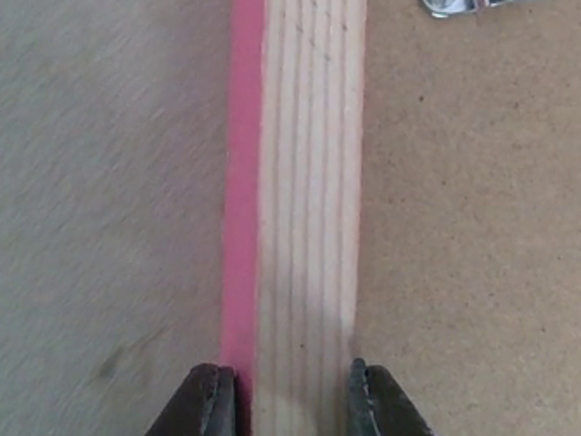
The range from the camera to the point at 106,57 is 9.7 cm.
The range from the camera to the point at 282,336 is 8.5 cm.
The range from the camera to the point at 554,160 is 10.9 cm.
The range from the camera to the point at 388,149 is 10.1 cm.
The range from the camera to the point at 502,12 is 10.4 cm.
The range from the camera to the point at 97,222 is 9.8 cm.
